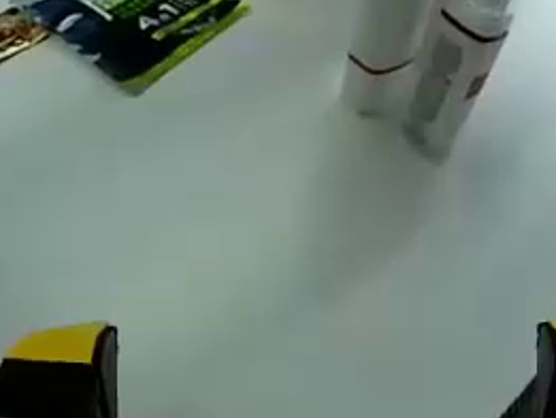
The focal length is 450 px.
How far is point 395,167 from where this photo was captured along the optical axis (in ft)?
0.776

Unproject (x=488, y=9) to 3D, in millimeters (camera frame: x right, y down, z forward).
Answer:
(91, -84, 165)

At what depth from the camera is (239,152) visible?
233 mm

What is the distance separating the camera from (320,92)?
26.4 centimetres

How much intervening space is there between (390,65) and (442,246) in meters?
0.099

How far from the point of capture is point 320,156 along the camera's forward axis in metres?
0.236

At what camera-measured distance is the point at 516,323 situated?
0.189 metres

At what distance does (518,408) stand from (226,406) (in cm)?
12.9

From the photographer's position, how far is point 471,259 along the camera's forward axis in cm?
20.8

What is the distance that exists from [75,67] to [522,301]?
290 mm

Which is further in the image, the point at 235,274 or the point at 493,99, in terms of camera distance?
the point at 493,99

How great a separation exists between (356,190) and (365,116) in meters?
0.055

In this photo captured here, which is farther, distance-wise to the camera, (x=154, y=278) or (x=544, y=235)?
(x=544, y=235)

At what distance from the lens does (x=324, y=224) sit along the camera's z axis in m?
0.214

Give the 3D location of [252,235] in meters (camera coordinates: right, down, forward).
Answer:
(-0.012, 0.012, 0.208)

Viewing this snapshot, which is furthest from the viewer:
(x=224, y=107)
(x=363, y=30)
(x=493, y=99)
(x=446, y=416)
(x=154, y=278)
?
(x=493, y=99)

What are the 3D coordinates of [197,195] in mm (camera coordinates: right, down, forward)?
(-39, -6, 217)

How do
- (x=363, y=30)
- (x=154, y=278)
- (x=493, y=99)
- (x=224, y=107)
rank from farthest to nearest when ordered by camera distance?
(x=493, y=99), (x=224, y=107), (x=363, y=30), (x=154, y=278)

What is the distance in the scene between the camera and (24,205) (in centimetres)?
20.2

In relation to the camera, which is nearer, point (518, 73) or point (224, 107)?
point (224, 107)

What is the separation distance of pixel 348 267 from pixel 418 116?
0.092 metres

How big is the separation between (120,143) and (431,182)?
16.8cm

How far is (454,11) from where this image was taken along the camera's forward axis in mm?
175
